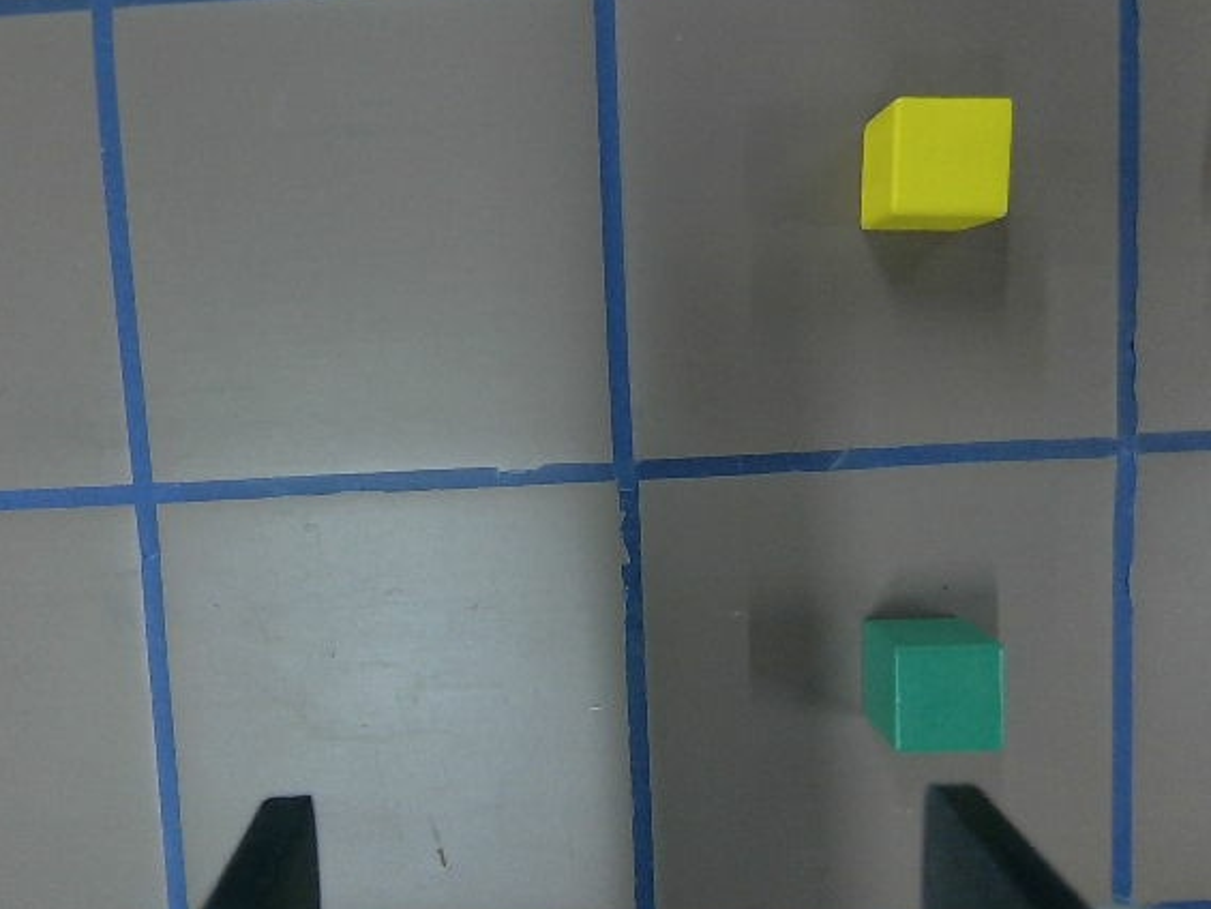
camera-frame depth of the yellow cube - 42.3 cm
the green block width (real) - 6.1 cm
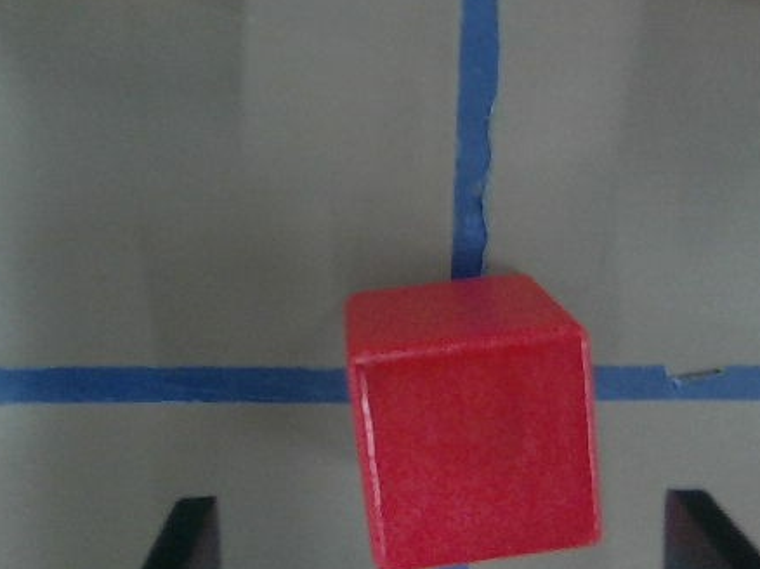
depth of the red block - 16.1 cm
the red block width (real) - 4.8 cm
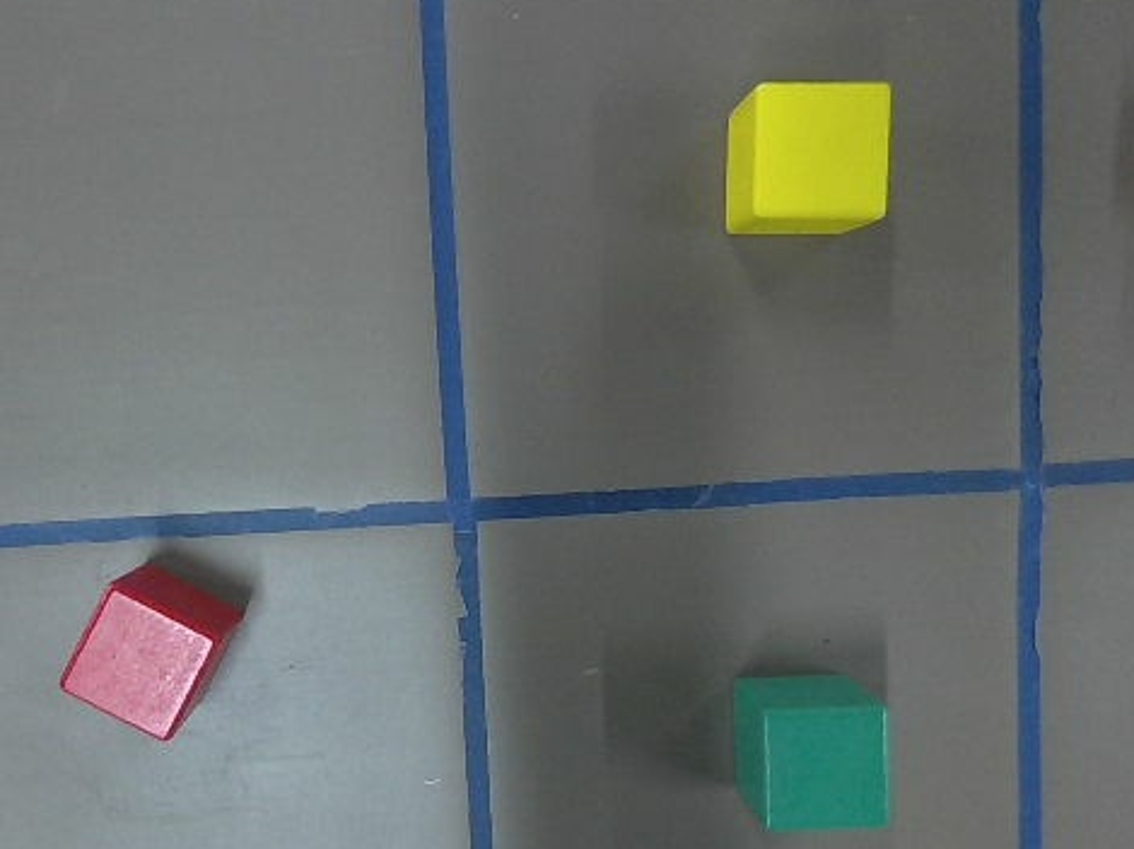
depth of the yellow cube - 41.7 cm
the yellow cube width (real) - 5.8 cm
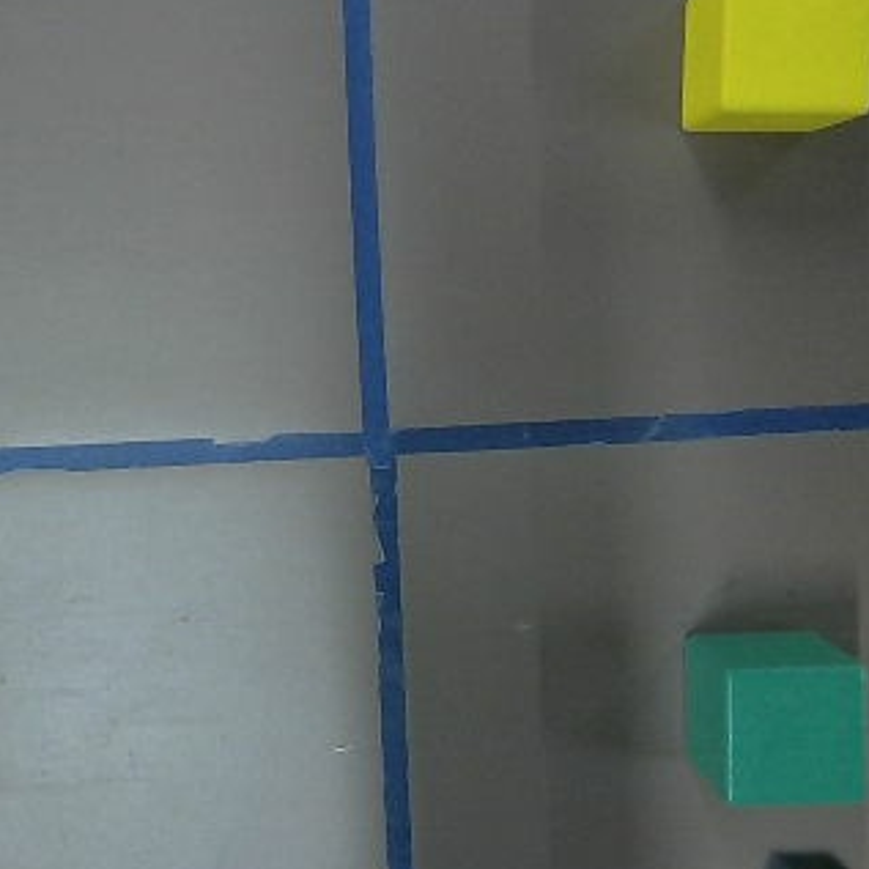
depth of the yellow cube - 41.8 cm
